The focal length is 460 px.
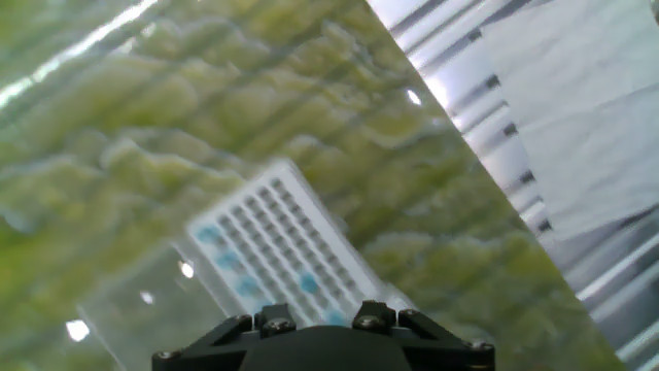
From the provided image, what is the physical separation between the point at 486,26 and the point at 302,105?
0.162 m

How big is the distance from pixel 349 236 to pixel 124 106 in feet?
0.666

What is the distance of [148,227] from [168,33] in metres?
0.152

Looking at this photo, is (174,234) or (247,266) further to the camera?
(174,234)

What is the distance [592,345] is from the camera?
0.372 m

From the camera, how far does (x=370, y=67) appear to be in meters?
0.371

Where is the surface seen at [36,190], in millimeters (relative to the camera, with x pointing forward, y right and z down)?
(359, -227, 7)

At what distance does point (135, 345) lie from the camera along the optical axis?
1.180 feet

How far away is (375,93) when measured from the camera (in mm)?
371

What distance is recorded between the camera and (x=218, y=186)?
14.35 inches

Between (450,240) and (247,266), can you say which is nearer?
(247,266)

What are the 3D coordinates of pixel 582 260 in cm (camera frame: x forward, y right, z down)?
(37.6, 20.1, 6.4)

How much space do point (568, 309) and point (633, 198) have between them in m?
0.104

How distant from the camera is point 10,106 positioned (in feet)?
1.181

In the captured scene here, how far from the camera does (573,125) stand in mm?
377

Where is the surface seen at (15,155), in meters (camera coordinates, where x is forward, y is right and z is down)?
(0.359, -0.243, -0.020)

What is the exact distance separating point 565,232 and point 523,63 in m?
0.140

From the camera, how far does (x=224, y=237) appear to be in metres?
0.308

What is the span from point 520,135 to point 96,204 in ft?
1.110

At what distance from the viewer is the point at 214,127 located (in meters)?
0.366
